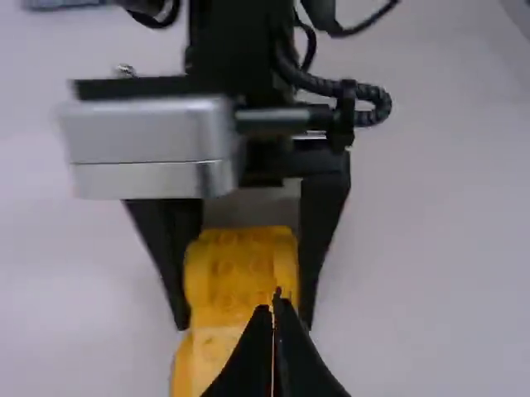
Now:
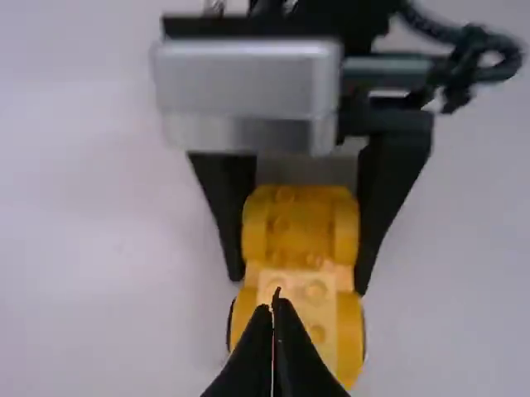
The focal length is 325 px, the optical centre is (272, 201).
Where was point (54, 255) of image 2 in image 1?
[7, 296]
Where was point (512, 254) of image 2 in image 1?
[455, 271]
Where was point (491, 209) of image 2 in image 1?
[434, 230]
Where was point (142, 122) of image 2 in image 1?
hidden
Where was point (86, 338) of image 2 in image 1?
[35, 383]
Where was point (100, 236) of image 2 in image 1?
[58, 275]
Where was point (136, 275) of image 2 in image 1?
[93, 311]
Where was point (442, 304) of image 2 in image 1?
[394, 323]
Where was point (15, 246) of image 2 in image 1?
out of view
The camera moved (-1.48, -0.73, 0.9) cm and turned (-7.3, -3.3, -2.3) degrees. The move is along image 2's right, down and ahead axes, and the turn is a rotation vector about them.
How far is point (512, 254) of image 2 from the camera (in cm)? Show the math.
Match in image 1: (455, 271)
Lens distortion: small
Without the rotation = (455, 271) rotated by (7.3, 3.3, 2.3) degrees = (474, 238)
Disparity in x = 474 - 512 = -38 px
Pixels from centre = 474 - 272 = 202 px
Depth = (focal length * move right - pixels from centre * move ahead) / disparity = (325 * (-1.48) - 202 * 0.9) / (-38) = (-481 - 181.8) / (-38) = -662.8 / (-38) = 17.4 cm
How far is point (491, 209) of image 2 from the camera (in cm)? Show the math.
Match in image 1: (434, 230)
Lens distortion: small
Without the rotation = (434, 230) rotated by (7.3, 3.3, 2.3) degrees = (457, 196)
Disparity in x = 457 - 491 = -34 px
Pixels from centre = 457 - 272 = 185 px
Depth = (focal length * move right - pixels from centre * move ahead) / disparity = (325 * (-1.48) - 185 * 0.9) / (-34) = (-481 - 166.5) / (-34) = -647.5 / (-34) = 19.0 cm
